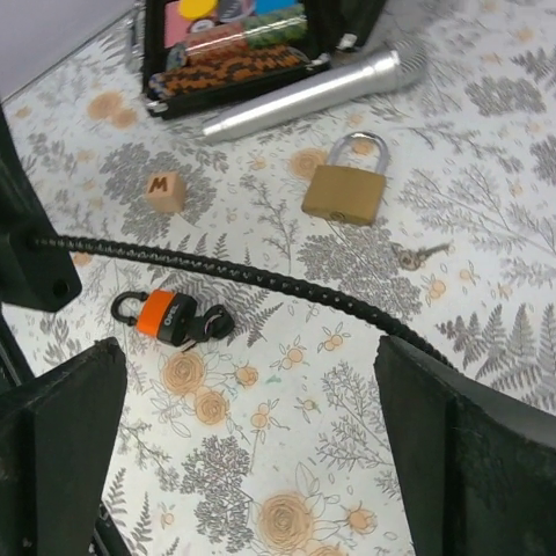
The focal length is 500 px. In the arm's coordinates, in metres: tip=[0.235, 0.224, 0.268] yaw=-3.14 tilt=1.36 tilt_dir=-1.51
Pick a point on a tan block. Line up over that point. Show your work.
Tan block: pixel (163, 188)
Where the gripper would land: (336, 463)
Offset right in the image ≈ -0.147 m
Offset up in the image ≈ 0.256 m
Image right, in the arm's axes = (cos(yaw), sin(yaw)) = (cos(-3.14), sin(-3.14)) = (-1.000, -0.002)
Image up, in the arm's axes = (-sin(yaw), cos(yaw)) = (0.002, -1.000)
Move = offset right * image right + offset up * image up = -0.147 * (-1.000, -0.002) + 0.256 * (0.002, -1.000) = (0.148, -0.256) m
Target = tip + move = (0.235, 0.224) + (0.148, -0.256) = (0.383, -0.032) m
Distance to move = sqrt(0.148^2 + (-0.256)^2) = 0.296 m
Already lined up (within 0.02 m)? 0.296 >= 0.02, so no
